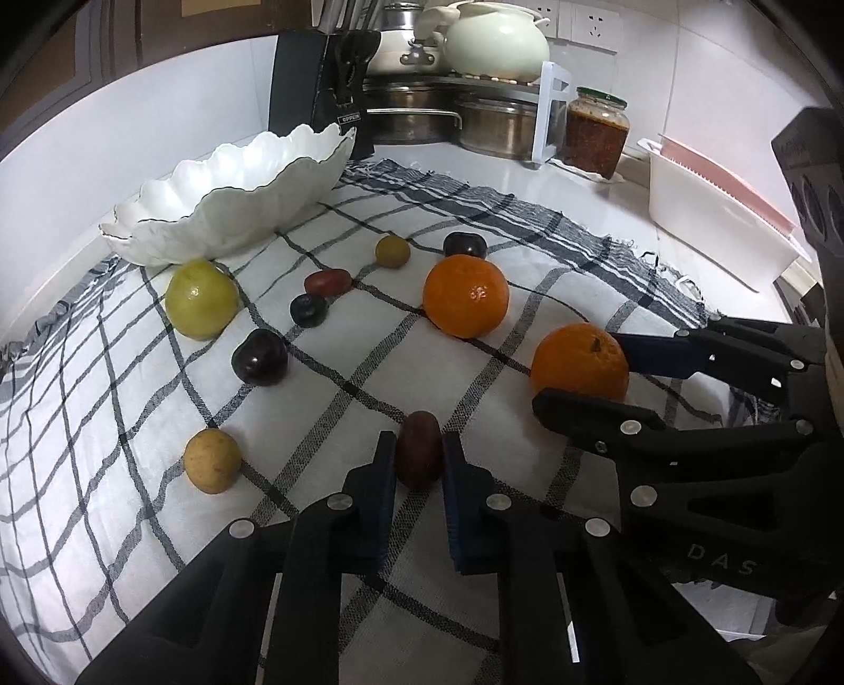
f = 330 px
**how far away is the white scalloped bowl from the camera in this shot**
6.7 inches

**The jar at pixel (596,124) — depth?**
12.9 inches

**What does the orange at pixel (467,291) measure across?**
1.7 inches

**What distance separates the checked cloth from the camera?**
5.4 inches

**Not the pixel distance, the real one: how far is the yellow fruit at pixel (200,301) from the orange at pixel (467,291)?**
5.7 inches

